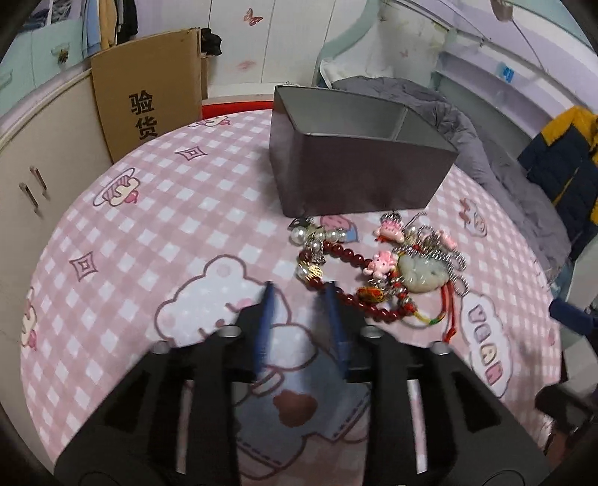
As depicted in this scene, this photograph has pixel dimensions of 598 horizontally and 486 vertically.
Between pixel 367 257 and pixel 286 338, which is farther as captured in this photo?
pixel 367 257

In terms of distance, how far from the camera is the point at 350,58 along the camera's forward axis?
1322 mm

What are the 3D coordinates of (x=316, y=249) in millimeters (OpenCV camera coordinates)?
(10, 12, 150)

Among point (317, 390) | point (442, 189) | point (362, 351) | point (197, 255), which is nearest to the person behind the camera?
point (362, 351)

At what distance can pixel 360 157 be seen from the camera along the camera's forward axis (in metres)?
0.135

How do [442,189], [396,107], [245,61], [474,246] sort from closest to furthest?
[474,246] → [396,107] → [442,189] → [245,61]

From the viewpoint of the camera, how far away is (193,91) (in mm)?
709

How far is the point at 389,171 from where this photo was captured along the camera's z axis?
15.0 centimetres

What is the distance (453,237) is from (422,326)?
10.3 cm

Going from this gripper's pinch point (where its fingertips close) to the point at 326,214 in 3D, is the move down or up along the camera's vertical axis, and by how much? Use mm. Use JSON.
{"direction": "up", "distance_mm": 47}

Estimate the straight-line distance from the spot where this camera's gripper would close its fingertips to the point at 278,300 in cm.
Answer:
1.4

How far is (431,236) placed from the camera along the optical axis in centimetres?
16.9

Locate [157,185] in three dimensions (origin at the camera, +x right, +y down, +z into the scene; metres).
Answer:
(-0.121, -0.039, 0.166)

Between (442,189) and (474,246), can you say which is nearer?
(474,246)

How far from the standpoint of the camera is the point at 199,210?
0.157 metres

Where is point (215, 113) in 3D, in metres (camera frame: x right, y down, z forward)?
(-0.478, -0.655, 1.105)

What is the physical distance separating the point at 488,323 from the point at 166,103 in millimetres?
1057

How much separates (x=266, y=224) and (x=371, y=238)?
0.254 feet

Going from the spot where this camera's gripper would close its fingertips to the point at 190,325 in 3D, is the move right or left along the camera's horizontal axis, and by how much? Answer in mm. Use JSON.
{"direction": "left", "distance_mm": 59}

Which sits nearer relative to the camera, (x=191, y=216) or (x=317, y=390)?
(x=317, y=390)

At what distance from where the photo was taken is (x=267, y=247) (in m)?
0.147

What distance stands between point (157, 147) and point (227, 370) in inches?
9.10

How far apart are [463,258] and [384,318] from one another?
108 millimetres

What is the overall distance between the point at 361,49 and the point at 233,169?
1.758 m

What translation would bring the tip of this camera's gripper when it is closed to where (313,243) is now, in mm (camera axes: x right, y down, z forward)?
(8, -26, 22)

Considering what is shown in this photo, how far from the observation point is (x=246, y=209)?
6.50 inches

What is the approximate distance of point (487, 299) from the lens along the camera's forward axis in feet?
0.473
